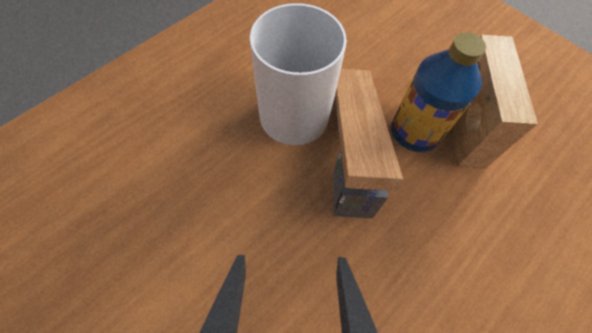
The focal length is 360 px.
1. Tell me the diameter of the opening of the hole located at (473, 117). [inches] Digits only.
1.4
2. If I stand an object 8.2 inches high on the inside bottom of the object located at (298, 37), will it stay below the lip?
no
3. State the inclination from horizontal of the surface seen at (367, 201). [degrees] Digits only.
90
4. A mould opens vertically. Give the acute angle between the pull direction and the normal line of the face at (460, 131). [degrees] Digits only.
90
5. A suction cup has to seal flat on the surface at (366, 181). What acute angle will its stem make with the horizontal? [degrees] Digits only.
26
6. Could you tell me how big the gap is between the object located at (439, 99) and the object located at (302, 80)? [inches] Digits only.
3.2
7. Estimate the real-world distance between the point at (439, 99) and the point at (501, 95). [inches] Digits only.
2.7
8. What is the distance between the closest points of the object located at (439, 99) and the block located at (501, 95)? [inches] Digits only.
0.5
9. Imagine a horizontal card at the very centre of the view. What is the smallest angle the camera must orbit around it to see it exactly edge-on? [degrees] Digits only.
64
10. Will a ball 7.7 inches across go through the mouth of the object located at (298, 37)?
no
